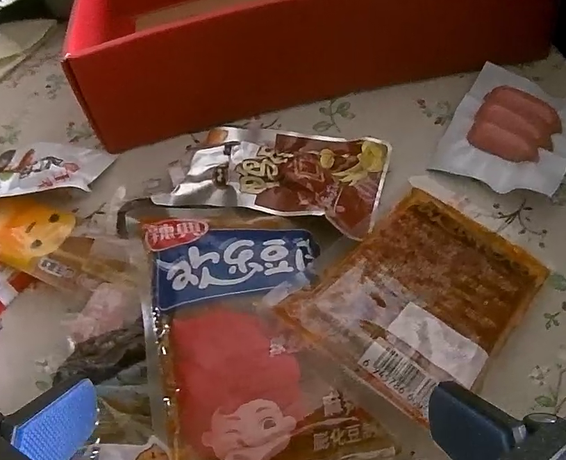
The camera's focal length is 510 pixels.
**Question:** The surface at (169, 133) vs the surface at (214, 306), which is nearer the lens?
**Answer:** the surface at (214, 306)

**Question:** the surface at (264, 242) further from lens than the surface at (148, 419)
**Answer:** yes

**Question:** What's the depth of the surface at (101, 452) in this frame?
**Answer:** 6.8 inches

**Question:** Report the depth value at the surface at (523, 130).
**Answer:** 10.5 inches

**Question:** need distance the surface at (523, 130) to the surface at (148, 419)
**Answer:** 9.5 inches

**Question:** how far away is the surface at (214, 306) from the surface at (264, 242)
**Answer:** 1.3 inches

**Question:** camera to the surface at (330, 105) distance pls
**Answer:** 12.0 inches

